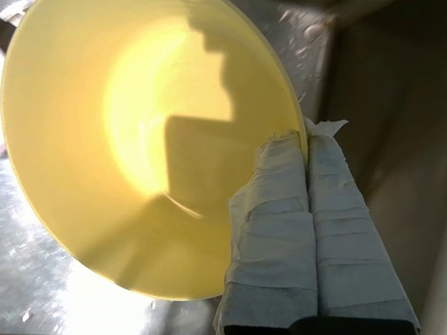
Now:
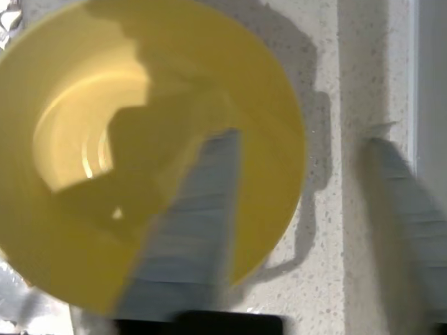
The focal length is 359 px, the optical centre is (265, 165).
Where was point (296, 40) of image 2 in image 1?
out of view
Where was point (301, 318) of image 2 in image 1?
out of view
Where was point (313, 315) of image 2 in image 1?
out of view
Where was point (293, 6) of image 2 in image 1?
out of view
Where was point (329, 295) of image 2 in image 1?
out of view
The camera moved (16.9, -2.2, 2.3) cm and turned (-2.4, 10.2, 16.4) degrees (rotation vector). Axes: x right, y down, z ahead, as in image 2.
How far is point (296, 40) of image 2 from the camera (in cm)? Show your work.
Same point in image 1: out of view, so can't triangulate
Depth by eye ≈ 20.5 cm
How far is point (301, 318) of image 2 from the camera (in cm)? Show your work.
Same point in image 1: out of view, so can't triangulate
Depth by eye ≈ 22.8 cm
